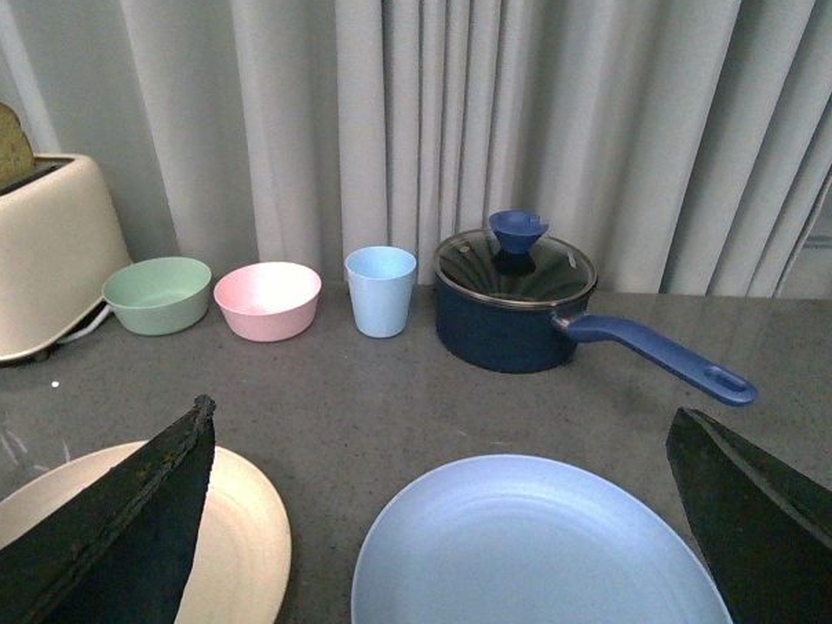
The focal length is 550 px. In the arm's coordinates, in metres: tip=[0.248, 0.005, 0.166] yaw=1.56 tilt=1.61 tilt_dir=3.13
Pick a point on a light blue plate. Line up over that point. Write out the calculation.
Light blue plate: at (535, 548)
Spot straight below the gripper: below the image
Gap right in the image: about 0.084 m
Gap up in the image: about 0.175 m
Image right, in the arm's axes = (cos(yaw), sin(yaw)) = (cos(1.56), sin(1.56)) = (0.011, 1.000)
Image up, in the arm's axes = (-sin(yaw), cos(yaw)) = (-1.000, 0.011)
Move = gap right * image right + gap up * image up = 0.084 * (0.011, 1.000) + 0.175 * (-1.000, 0.011) = (-0.174, 0.086) m
Target = tip + move = (0.248, 0.005) + (-0.174, 0.086) = (0.074, 0.091) m
Distance to move = sqrt((-0.174)^2 + 0.086^2) = 0.194 m
Lined up before moving (within 0.02 m)? 0.194 >= 0.02, so no
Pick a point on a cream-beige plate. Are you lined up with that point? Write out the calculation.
Cream-beige plate: at (247, 533)
Spot straight below the gripper: below the image
Gap right in the image: about -0.115 m
Gap up in the image: about 0.178 m
Image right, in the arm's axes = (cos(yaw), sin(yaw)) = (cos(1.56), sin(1.56)) = (0.011, 1.000)
Image up, in the arm's axes = (-sin(yaw), cos(yaw)) = (-1.000, 0.011)
Move = gap right * image right + gap up * image up = -0.115 * (0.011, 1.000) + 0.178 * (-1.000, 0.011) = (-0.179, -0.113) m
Target = tip + move = (0.248, 0.005) + (-0.179, -0.113) = (0.069, -0.108) m
Distance to move = sqrt((-0.179)^2 + (-0.113)^2) = 0.212 m
Lined up (within 0.02 m)? 0.212 >= 0.02, so no
